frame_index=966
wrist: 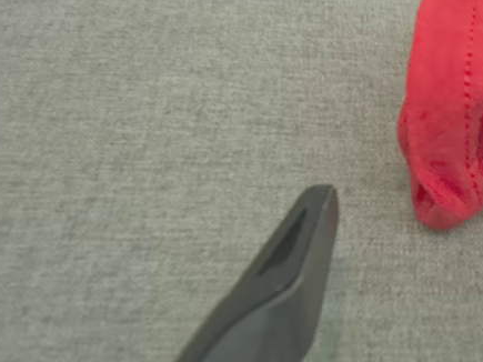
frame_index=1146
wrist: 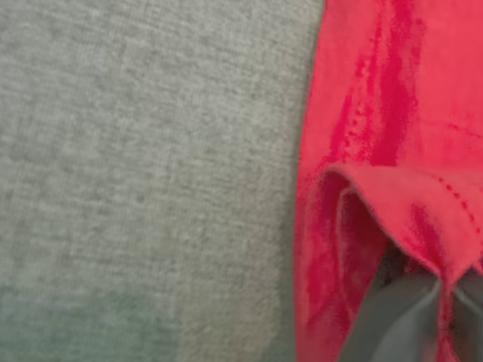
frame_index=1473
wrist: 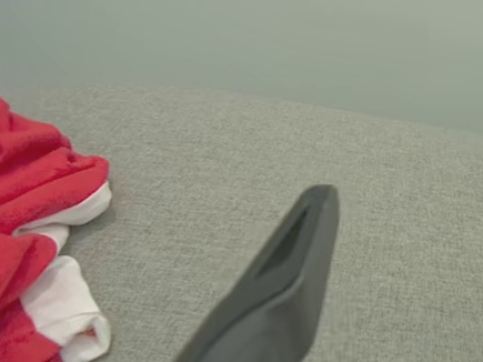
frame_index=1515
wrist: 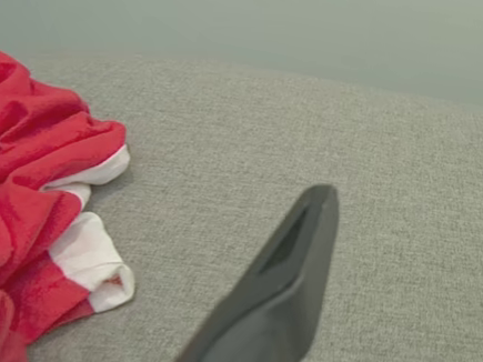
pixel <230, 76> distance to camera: 42.3 cm
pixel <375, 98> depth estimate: 39.8 cm
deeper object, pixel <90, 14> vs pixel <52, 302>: pixel <90, 14>
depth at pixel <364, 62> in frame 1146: 12.3 cm
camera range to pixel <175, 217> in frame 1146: 10.8 cm
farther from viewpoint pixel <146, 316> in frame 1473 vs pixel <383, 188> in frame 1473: pixel <383, 188> in frame 1473
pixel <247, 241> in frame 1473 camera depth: 27.4 cm
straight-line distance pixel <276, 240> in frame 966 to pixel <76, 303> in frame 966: 5.1 cm
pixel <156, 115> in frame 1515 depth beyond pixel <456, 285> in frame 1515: 12.8 cm
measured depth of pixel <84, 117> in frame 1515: 30.8 cm
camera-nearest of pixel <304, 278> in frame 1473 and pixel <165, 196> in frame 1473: pixel <304, 278> in frame 1473
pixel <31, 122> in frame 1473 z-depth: 31.3 cm
